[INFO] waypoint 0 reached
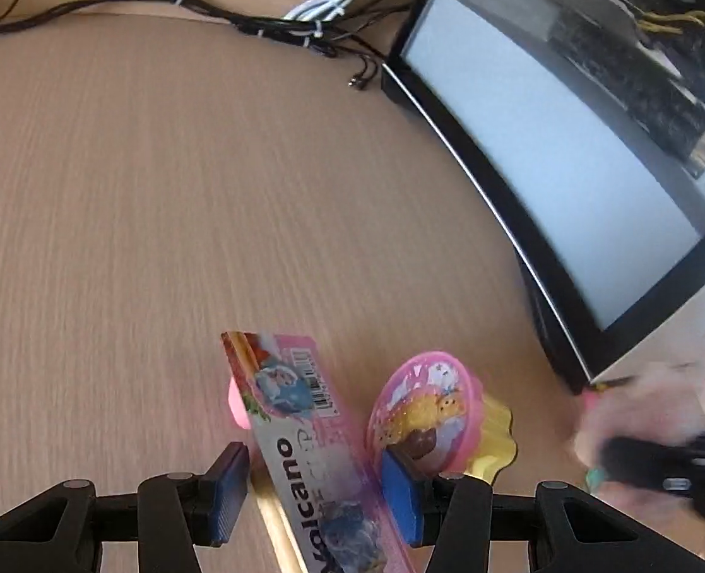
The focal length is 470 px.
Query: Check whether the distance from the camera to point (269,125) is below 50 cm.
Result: Yes
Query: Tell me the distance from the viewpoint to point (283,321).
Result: Approximately 21.4 cm
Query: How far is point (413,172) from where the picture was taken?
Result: Approximately 35.1 cm
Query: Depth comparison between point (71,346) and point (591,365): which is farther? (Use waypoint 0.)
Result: Point (591,365)
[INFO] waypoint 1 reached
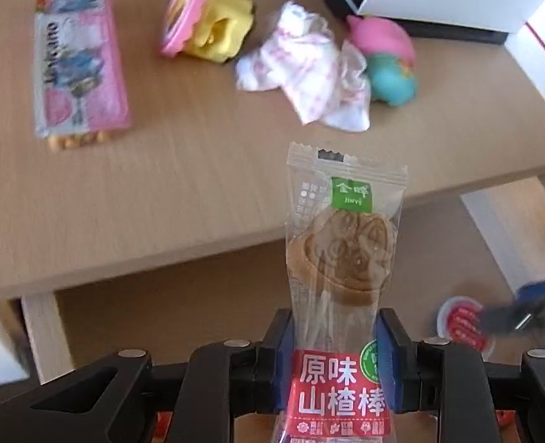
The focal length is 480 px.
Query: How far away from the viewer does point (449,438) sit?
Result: Approximately 6.4 cm
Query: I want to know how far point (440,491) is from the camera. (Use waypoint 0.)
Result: Approximately 10.0 cm
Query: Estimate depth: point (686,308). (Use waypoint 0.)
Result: Approximately 18.7 cm
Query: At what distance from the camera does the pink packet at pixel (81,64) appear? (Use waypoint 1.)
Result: Approximately 19.0 cm
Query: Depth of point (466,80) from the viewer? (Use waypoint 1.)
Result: Approximately 35.2 cm
